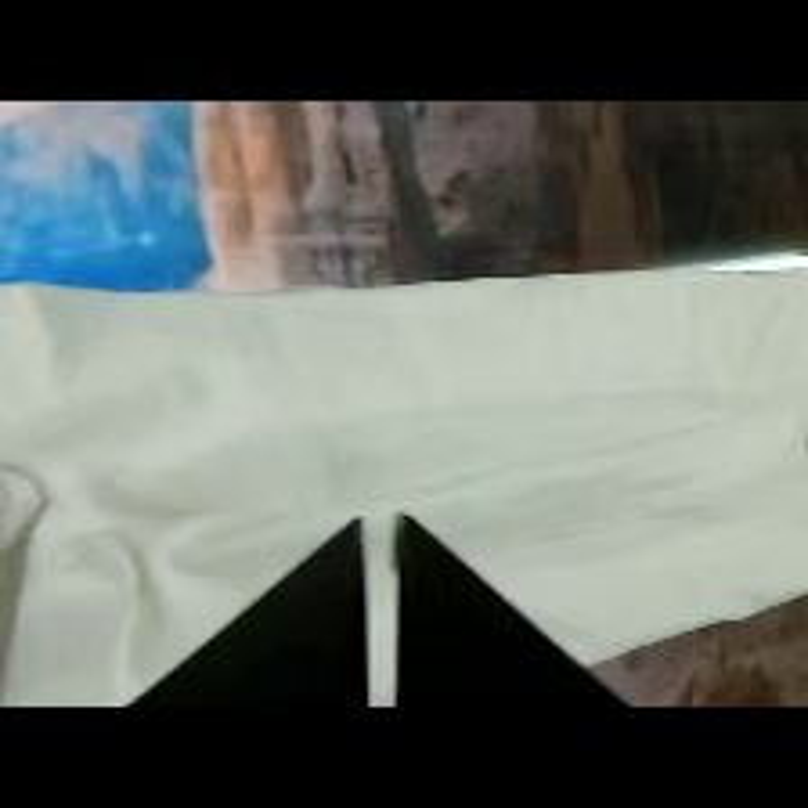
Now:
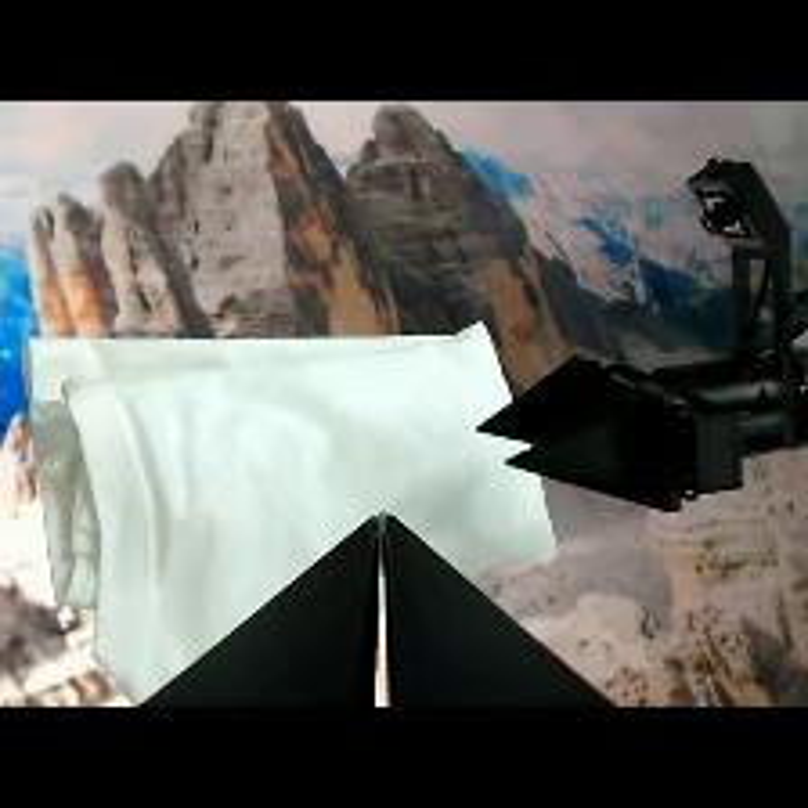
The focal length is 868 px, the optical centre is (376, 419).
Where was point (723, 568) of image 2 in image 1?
out of view
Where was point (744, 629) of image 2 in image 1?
out of view
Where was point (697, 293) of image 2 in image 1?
out of view
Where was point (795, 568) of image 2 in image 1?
out of view
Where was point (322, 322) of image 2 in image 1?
[576, 226]
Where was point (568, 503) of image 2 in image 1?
out of view
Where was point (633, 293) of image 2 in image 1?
out of view
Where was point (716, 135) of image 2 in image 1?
out of view
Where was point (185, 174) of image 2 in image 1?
out of view
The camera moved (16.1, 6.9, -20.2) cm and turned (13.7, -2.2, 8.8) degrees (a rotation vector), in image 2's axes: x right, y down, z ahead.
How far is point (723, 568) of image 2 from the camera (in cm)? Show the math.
Match in image 1: out of view, so can't triangulate
Depth by eye ≈ 76.4 cm
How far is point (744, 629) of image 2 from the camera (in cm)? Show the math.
Match in image 1: out of view, so can't triangulate
Depth by eye ≈ 74.9 cm
